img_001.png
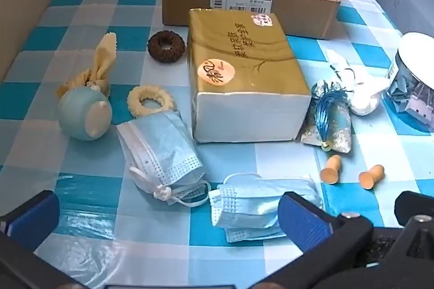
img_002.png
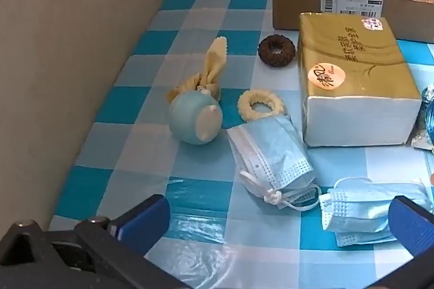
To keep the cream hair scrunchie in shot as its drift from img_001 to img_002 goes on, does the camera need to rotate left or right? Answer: Right
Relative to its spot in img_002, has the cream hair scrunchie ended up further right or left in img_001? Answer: Left
